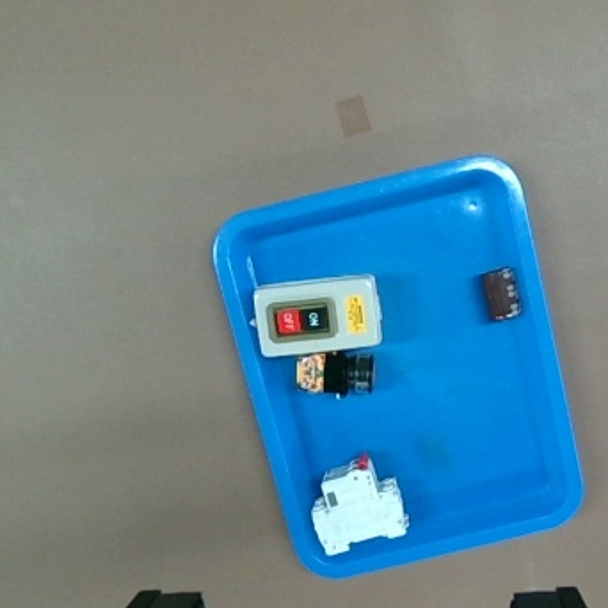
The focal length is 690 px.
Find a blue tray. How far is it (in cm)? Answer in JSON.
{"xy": [464, 420], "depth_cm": 63.2}
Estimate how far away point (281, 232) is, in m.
0.60
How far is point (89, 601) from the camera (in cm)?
65.6
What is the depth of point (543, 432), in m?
0.63
